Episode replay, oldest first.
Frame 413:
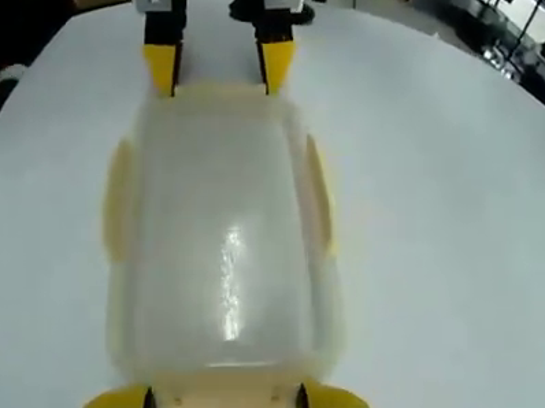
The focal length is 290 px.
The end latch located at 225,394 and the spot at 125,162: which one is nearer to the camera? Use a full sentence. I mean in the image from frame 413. Looking at the end latch located at 225,394 and the spot at 125,162, what sits nearer the lens is the end latch located at 225,394.
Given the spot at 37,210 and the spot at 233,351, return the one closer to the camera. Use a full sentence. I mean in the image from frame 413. Of the two, the spot at 37,210 and the spot at 233,351, the one nearest the camera is the spot at 233,351.
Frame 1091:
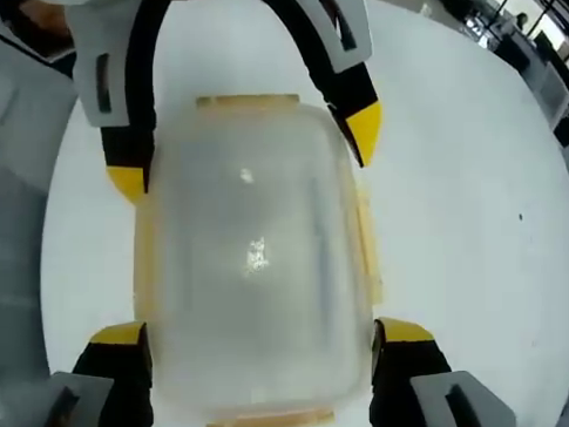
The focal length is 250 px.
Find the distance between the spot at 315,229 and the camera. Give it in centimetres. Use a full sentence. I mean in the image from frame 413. The z-distance from the camera to the spot at 315,229 is 15.4cm.
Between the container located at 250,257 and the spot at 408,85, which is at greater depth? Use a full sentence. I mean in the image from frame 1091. Of the container located at 250,257 and the spot at 408,85, the one farther from the camera is the spot at 408,85.
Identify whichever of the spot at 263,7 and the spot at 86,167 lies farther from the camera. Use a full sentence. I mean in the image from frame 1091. Measured from the camera, the farther of the spot at 263,7 and the spot at 86,167 is the spot at 263,7.
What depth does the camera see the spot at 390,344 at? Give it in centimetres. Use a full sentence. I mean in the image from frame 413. Looking through the camera, the spot at 390,344 is about 13.8cm away.
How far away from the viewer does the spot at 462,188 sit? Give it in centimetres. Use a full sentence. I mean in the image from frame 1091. Along the camera's viewing axis, the spot at 462,188 is 23.4cm out.
